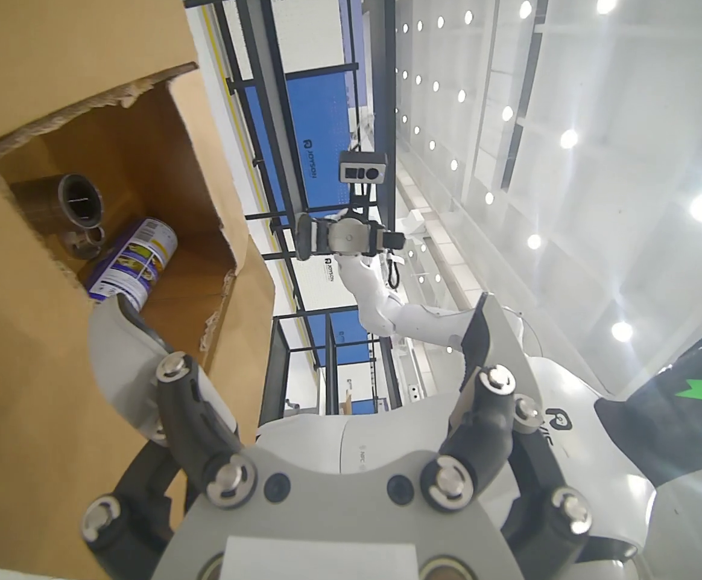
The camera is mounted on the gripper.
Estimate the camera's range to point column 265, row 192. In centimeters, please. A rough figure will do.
334 cm

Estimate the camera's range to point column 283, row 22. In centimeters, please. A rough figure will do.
222 cm

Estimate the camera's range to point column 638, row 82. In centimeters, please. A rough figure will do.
294 cm

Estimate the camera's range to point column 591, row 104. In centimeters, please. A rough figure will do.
347 cm

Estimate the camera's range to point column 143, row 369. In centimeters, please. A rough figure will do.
8 cm

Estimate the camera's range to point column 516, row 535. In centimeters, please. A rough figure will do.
7 cm

